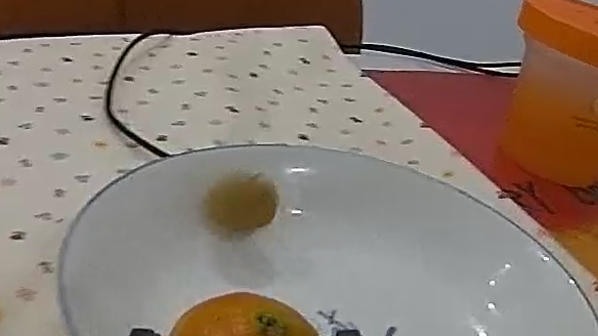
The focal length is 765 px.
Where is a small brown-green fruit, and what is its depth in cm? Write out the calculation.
Location: (243, 201)
Edge pixels: (202, 204), (279, 204)
Size in pixels = 279 − 202 = 77 px
Physical size ≈ 3.3 cm
Distance = focal length × physical size ÷ size in pixels = 765 × 3.3 ÷ 77 = 32.8 cm
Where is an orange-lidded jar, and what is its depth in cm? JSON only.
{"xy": [580, 103], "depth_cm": 45.0}
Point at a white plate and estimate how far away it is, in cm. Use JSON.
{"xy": [473, 273], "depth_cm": 32.9}
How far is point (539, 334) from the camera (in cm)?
29.0
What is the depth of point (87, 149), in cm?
40.1
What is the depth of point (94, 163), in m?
0.39
